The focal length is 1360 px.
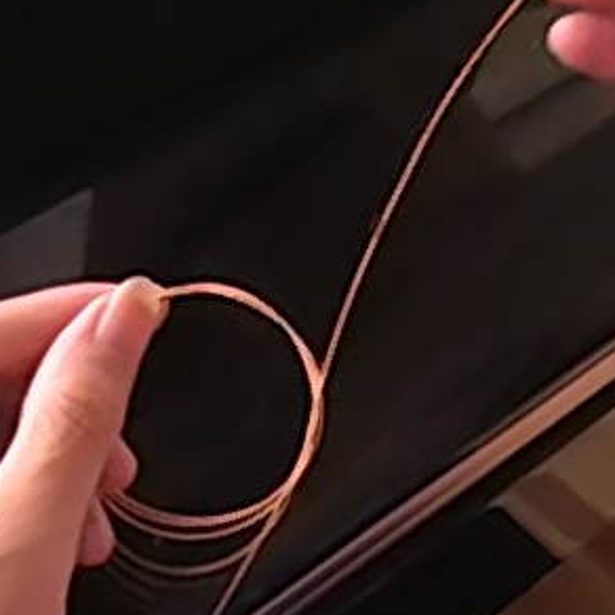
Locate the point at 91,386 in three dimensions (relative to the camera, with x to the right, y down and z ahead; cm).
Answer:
(-4.4, 1.6, 28.3)

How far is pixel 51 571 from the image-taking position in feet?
0.888

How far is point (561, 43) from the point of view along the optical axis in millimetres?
303

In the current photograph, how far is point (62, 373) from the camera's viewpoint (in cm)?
28.2

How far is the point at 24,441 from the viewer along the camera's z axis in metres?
0.274

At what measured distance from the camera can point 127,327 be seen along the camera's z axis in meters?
0.295

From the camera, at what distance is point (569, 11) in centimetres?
30.4

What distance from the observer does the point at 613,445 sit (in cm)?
126.7

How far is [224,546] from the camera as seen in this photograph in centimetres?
29.1

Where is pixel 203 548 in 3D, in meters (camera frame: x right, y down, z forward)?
(-0.022, 0.052, 0.291)

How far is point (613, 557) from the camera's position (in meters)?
1.215

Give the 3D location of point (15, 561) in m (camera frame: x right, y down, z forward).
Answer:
(-0.056, 0.049, 0.264)
